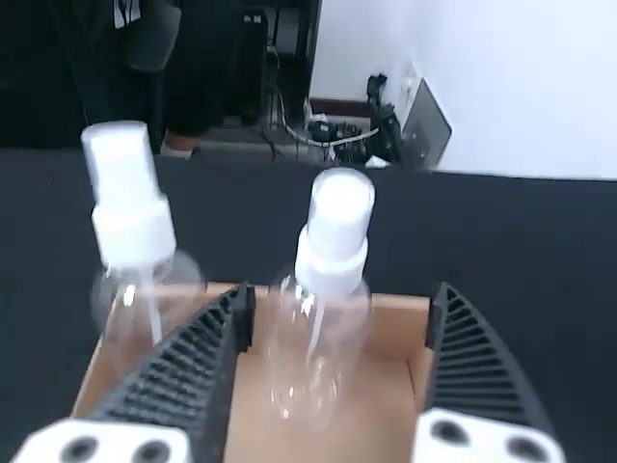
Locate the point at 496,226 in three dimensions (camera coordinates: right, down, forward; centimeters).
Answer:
(13.6, -0.2, 30.7)

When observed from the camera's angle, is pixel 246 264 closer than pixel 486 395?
No

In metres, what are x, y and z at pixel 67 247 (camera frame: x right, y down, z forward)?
(-0.138, 0.011, 0.261)

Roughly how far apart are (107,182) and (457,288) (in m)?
0.21

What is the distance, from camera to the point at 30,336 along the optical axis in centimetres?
22.5

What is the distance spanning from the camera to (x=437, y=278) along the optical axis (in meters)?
0.27

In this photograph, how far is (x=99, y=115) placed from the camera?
605 millimetres

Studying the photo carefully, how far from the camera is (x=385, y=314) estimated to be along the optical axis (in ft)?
0.71

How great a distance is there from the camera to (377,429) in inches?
8.40

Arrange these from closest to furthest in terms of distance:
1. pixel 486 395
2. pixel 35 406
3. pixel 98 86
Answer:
pixel 486 395 < pixel 35 406 < pixel 98 86

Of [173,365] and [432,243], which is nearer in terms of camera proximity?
[173,365]

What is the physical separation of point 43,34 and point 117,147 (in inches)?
19.33

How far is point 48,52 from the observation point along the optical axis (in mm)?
523

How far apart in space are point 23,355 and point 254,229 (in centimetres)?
14.1

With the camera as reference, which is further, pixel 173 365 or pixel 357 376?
pixel 357 376

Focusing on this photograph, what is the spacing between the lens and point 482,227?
305 millimetres

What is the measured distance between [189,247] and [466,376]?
0.21m

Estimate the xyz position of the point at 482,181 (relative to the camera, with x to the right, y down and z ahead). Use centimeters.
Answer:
(13.8, -3.6, 33.5)

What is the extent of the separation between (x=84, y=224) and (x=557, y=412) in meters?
0.29

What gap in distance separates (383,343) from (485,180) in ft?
0.57

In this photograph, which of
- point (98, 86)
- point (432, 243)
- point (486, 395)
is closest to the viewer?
point (486, 395)

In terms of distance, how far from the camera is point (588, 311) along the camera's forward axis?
0.27 meters

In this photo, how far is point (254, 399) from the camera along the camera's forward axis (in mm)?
217
